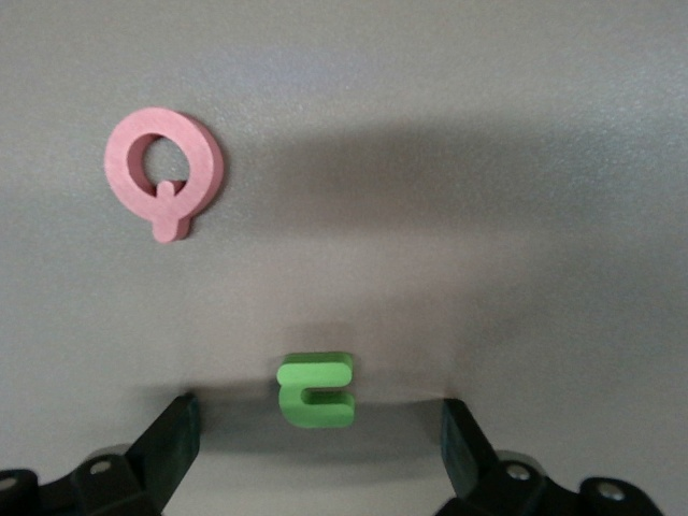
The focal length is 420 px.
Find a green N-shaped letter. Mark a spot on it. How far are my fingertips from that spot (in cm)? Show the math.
Where the fingertips would meet: pixel (321, 420), depth ~ 16.4 cm
Green N-shaped letter: pixel (306, 409), depth ~ 13.5 cm
Ahead = object depth - fingertip depth = 13.5 - 16.4 = -2.9 cm
Right of the fingertips ~ -0.3 cm
Down from the fingertips ~ -1.5 cm
Straight-line distance = sqrt(ahead**2 + right**2 + down**2) = sqrt((-2.9)**2 + (-0.3)**2 + (-1.5)**2) = 3.3 cm
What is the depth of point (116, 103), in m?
0.125
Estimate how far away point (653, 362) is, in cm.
13.6
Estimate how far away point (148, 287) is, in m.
0.136
